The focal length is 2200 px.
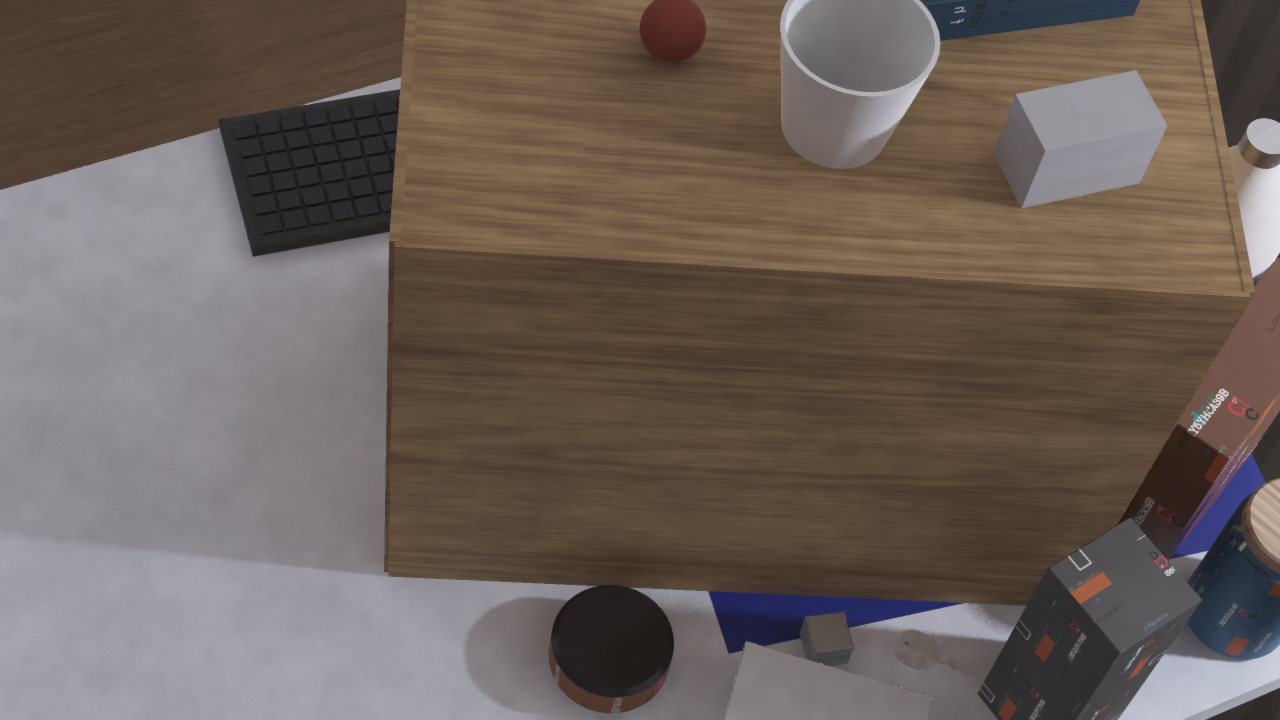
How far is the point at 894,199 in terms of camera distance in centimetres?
128.0

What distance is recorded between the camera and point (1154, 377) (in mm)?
1340

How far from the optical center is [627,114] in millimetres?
1294

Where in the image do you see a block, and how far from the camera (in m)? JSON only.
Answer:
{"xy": [827, 639], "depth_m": 1.535}

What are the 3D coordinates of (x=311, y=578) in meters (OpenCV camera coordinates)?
(-0.231, 0.154, 1.551)

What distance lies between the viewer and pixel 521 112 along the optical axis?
128.6 cm

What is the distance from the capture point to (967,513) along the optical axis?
4.864ft

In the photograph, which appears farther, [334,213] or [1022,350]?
[334,213]

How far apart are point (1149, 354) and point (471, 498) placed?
0.452 m

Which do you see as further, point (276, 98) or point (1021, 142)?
point (276, 98)

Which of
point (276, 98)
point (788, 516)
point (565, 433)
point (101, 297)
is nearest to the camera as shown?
point (565, 433)

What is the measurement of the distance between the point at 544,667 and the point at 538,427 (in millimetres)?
224

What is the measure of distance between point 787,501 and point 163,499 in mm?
451

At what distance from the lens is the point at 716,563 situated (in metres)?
1.542

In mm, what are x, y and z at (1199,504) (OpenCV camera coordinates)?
(377, 97, 1484)

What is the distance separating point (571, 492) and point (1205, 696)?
0.489 metres

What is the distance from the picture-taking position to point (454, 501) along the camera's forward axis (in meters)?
1.467

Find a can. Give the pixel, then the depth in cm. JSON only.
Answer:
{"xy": [611, 648], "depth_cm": 150.7}

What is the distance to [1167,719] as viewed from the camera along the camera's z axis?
156.1cm
